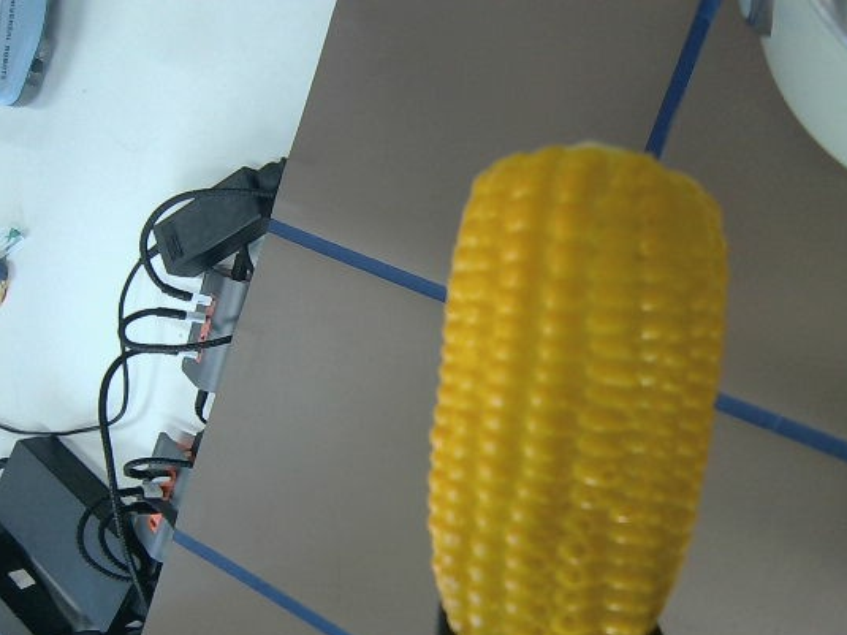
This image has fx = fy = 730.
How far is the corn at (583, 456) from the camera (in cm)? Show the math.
Actual size ≈ 5.2 cm
Edges: (430, 439), (706, 470)
Size in pixels = √((706 - 430)² + (470 - 439)²) = 278 px
Depth = focal length × actual size / size in pixels = 730 × 5.2 / 278 = 13.7 cm
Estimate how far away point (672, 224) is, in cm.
12.7
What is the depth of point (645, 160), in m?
0.132
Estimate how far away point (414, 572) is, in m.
0.467
